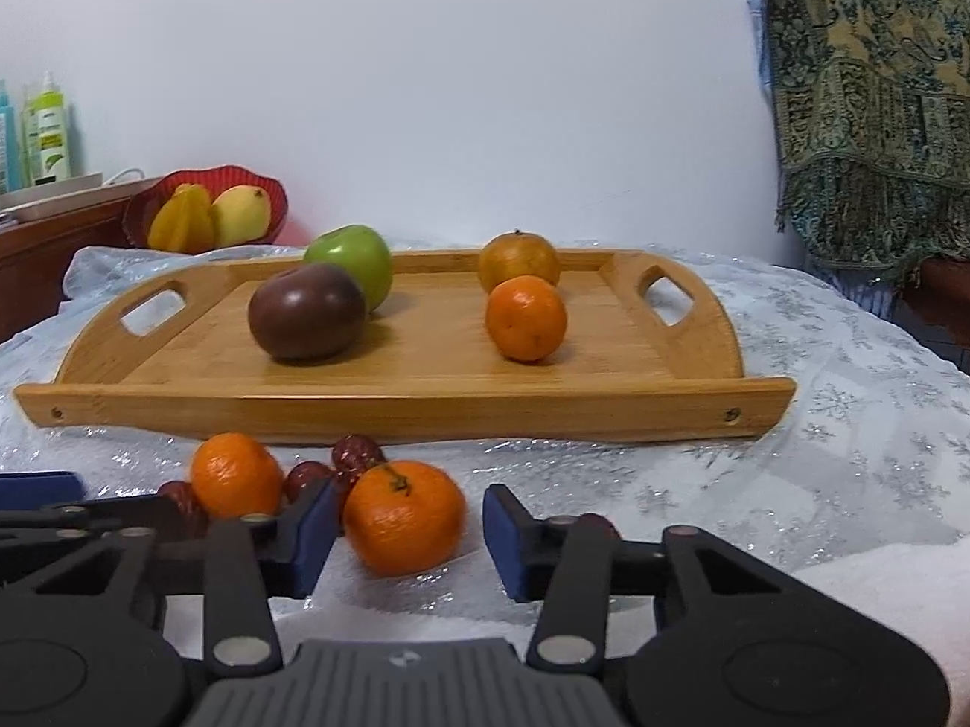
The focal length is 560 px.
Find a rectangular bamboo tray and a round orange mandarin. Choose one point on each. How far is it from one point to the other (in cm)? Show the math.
Rectangular bamboo tray: pixel (413, 417), depth: about 22.3 cm
Round orange mandarin: pixel (405, 517), depth: about 13.3 cm
Offset in the image plane: about 1.6 cm
Depth offset = 22.3 - 13.3 = 9.0 cm
Straight-line distance = sqrt(offset in the image plane^2 + depth offset^2) = sqrt(1.6^2 + 9.0^2) = 9.1 cm
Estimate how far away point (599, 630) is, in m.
0.062
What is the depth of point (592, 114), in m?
0.688
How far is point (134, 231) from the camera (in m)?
0.636
